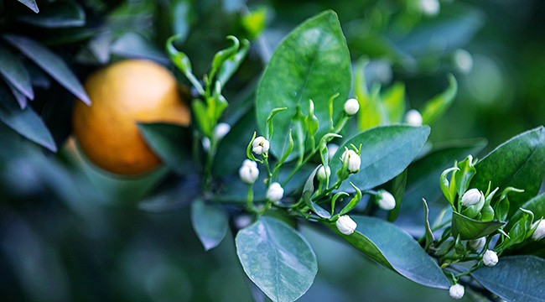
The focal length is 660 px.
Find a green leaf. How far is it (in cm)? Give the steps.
Position in the image: (304, 76)
Opposite edges: (271, 150), (336, 16)
Apparent size = √((336 − 271)² + (150 − 16)²) = 149 px
Real size ≈ 7.6 cm
Depth = focal length × real size ÷ apparent size = 660 × 7.6 ÷ 149 = 33.7 cm
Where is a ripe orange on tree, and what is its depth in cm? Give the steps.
Position in the image: (124, 112)
Opposite edges: (94, 163), (159, 65)
Apparent size = √((159 − 94)² + (163 − 65)²) = 118 px
Real size ≈ 6.9 cm
Depth = focal length × real size ÷ apparent size = 660 × 6.9 ÷ 118 = 38.6 cm
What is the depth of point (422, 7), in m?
0.506
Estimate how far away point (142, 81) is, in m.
0.388
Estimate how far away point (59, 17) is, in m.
0.361
